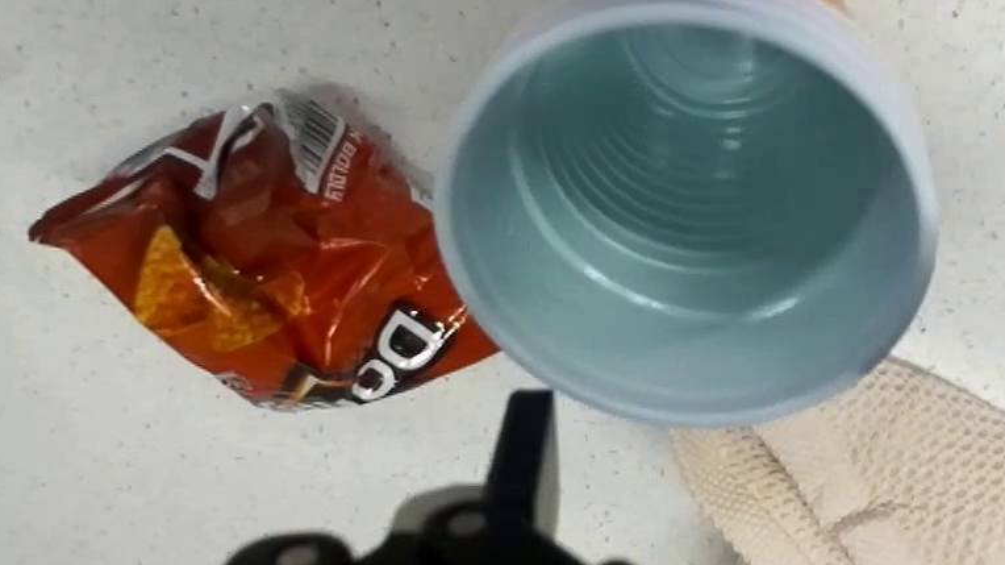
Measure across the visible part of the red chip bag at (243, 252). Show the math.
True size ≈ 9.6 cm
Edge pixels: (182, 129), (320, 406)
Apparent size = √((320 − 182)² + (406 − 129)²) = 309 px
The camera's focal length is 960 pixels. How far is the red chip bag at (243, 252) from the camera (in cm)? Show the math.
Distance = focal length × true size / apparent size = 960 × 9.6 / 309 = 29.8 cm
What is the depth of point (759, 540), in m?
0.34
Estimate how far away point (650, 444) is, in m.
0.39
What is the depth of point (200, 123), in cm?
30.2
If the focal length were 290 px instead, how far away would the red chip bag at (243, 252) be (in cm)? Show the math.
Distance = focal length × true size / apparent size = 290 × 9.6 / 309 = 9.0 cm
